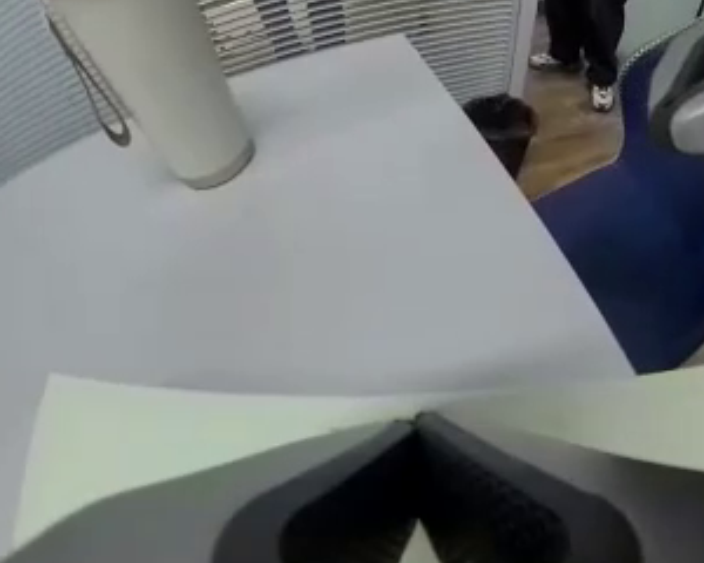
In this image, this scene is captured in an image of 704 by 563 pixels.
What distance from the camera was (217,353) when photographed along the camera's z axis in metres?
0.199

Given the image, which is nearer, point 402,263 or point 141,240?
point 402,263

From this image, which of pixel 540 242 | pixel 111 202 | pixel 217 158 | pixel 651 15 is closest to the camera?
pixel 540 242

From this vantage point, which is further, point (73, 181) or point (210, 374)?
point (73, 181)

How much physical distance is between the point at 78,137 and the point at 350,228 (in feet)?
3.314

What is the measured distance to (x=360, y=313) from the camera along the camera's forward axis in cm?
19.4

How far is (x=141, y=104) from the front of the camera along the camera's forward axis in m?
0.198

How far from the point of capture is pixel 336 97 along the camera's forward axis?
290 mm

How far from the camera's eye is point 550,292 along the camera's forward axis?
0.585 ft

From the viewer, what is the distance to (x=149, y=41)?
0.163 m

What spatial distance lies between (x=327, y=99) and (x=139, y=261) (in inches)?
8.00

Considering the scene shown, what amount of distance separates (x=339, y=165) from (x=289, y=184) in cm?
3.8

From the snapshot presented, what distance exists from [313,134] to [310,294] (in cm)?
14.1

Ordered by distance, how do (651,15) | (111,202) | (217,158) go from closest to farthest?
(217,158) → (111,202) → (651,15)

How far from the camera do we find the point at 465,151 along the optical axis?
233mm

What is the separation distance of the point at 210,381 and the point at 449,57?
1027mm

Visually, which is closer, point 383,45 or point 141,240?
point 141,240

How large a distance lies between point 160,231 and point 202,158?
65 mm

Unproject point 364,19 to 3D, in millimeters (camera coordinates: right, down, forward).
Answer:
(16, -657, 755)

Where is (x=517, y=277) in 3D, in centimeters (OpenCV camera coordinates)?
(9.3, -0.1, 18.6)

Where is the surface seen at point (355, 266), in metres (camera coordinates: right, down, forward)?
(0.002, -0.009, 0.208)

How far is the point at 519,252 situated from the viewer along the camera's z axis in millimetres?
193

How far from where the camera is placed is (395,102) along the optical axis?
272mm
